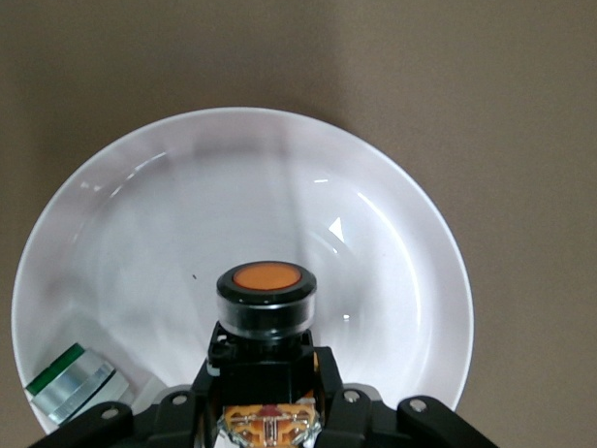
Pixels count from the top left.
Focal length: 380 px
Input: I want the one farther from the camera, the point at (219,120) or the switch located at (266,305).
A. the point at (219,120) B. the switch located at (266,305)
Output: A.
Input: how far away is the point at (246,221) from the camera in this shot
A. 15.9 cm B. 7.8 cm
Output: A.
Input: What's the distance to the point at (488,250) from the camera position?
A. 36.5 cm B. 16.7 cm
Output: B.
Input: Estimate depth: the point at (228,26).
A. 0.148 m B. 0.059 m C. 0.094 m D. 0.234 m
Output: A.
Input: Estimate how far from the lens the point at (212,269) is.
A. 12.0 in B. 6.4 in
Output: B.
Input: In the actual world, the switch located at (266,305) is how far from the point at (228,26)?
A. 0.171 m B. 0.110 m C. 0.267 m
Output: B.
